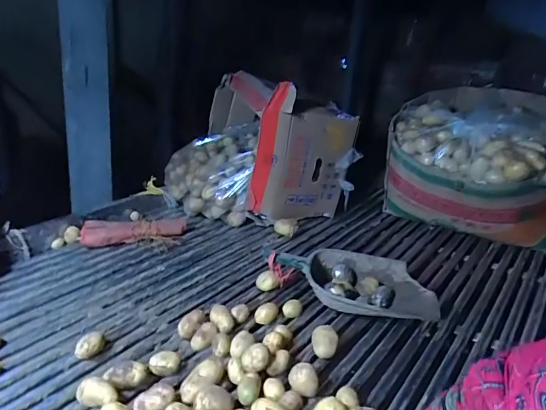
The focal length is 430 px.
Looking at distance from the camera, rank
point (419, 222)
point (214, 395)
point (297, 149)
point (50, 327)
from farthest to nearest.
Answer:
point (419, 222)
point (297, 149)
point (50, 327)
point (214, 395)

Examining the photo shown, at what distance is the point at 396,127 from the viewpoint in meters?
1.186

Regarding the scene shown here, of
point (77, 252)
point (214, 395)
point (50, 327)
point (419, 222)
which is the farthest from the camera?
point (419, 222)

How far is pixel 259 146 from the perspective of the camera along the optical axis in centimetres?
105.7

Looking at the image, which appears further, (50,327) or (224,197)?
(224,197)

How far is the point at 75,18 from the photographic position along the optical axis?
3.157 feet

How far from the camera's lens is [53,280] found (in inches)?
34.11

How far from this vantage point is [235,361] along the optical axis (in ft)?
2.072

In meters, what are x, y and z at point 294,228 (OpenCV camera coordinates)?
(0.055, 0.060, 1.085)

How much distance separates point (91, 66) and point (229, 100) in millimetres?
436

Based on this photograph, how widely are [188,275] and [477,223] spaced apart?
692 mm

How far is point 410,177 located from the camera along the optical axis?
3.584 ft

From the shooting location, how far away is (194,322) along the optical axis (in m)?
0.701

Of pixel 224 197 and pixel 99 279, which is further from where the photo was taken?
pixel 224 197

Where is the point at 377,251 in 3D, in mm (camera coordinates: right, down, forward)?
(263, 117, 1077)

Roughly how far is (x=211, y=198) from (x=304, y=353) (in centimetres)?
49.9

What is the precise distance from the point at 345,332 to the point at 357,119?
595 millimetres

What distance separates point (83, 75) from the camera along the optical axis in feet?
3.380

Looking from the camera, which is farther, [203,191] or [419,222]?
[419,222]

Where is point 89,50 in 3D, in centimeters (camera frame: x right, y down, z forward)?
(-43.3, -36.5, 101.2)

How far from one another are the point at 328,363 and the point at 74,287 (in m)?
0.514

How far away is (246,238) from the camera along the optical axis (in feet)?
3.582

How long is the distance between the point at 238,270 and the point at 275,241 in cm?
17.7
